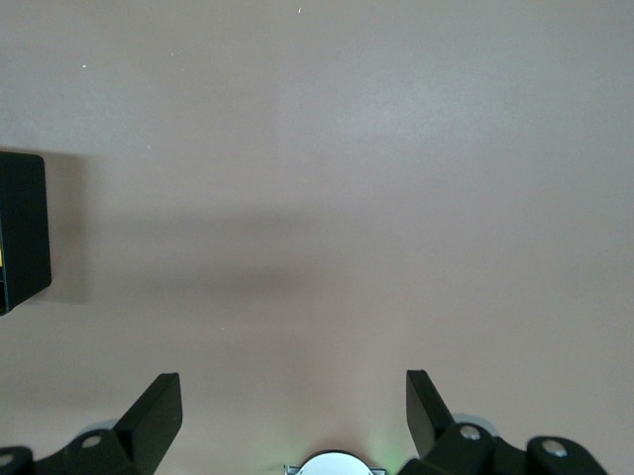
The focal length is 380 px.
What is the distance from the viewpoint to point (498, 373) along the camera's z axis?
0.66 metres

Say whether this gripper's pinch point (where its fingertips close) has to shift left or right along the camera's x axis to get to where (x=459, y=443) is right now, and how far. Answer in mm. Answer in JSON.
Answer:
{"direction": "right", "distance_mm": 48}

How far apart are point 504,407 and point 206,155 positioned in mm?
670

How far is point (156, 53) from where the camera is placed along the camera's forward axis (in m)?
0.58

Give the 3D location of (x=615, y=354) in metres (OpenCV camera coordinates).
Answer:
(0.501, 0.196, 0.643)

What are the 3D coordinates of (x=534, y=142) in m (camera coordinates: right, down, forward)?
(0.325, -0.147, 0.575)

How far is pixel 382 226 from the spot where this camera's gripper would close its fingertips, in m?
0.47

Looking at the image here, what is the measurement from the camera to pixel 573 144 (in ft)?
1.88

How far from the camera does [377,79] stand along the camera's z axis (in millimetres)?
568

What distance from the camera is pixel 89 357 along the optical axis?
2.284ft

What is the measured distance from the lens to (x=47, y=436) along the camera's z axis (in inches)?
29.05

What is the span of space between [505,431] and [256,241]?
0.56 metres

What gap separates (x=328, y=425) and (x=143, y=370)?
35.4cm

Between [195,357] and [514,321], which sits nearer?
[514,321]

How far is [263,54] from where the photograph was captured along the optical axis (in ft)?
1.87

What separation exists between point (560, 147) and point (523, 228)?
131 mm

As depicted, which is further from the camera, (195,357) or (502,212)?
(195,357)

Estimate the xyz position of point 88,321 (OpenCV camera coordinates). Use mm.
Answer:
(-413, 147, 680)

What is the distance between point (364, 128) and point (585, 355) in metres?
0.54

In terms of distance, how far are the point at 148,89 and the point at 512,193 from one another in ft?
1.93

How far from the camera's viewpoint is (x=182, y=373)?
0.69 metres

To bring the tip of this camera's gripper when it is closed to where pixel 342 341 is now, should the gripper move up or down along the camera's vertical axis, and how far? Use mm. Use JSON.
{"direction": "down", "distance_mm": 119}

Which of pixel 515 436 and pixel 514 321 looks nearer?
pixel 514 321

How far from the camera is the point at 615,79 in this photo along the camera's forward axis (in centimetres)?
55.1

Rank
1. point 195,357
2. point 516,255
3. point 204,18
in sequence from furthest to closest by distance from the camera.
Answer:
point 195,357 → point 516,255 → point 204,18

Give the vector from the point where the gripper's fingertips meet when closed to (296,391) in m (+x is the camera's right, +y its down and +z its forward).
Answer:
(-0.030, 0.216, 0.526)

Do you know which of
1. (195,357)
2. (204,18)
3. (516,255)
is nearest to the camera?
(204,18)
